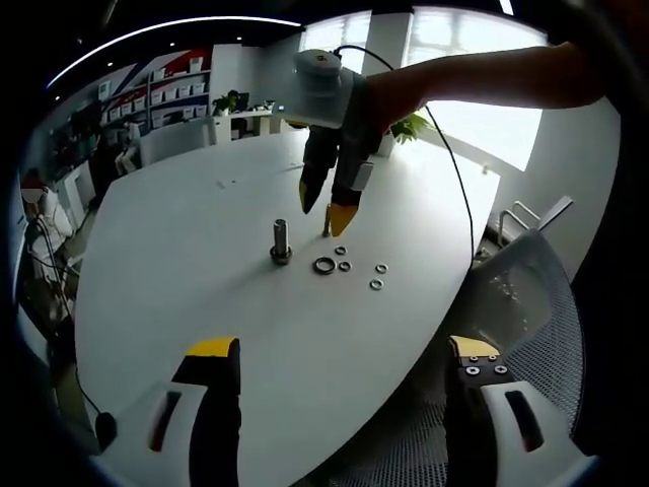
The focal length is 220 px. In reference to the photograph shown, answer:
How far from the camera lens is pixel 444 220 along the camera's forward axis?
1.640 feet

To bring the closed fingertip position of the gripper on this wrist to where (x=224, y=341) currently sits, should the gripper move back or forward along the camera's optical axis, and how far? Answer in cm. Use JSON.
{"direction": "back", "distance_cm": 2.2}

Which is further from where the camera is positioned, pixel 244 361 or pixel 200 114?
pixel 200 114

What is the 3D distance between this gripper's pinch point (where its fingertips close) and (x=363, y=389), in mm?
115

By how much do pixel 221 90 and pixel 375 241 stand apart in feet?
15.909

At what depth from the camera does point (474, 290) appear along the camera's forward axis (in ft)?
1.033

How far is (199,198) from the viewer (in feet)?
1.453

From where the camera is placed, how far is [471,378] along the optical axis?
6.5 centimetres

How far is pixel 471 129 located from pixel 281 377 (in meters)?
2.643

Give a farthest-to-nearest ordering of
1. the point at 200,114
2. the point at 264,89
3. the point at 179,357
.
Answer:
the point at 264,89 → the point at 200,114 → the point at 179,357

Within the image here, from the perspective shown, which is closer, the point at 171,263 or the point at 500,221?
the point at 171,263

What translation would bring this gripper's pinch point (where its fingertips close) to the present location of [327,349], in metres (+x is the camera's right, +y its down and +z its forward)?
(-0.013, 0.053, 0.104)

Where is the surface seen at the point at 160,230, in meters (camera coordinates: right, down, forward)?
(-0.359, -0.036, 0.332)

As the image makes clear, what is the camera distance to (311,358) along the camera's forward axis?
0.208 metres

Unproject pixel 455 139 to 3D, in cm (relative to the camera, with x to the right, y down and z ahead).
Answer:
(135.4, -123.1, 192.8)

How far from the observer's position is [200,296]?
243 millimetres

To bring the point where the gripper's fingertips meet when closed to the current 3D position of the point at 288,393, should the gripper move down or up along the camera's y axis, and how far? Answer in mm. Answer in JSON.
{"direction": "down", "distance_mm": 84}

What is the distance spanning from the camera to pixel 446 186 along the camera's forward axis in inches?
29.23

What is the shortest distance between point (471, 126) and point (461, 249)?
7.395ft

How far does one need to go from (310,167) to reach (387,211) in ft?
0.916

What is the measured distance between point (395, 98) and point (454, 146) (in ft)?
7.989

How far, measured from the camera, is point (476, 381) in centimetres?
6.2

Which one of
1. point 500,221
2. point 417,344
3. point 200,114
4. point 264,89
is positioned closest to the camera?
point 417,344

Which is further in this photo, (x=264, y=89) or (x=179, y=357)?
(x=264, y=89)

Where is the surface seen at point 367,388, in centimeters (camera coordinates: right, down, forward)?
(3.3, 14.5, 18.7)

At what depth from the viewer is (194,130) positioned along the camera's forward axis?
2.944 ft

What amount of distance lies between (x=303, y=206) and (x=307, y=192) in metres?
0.023
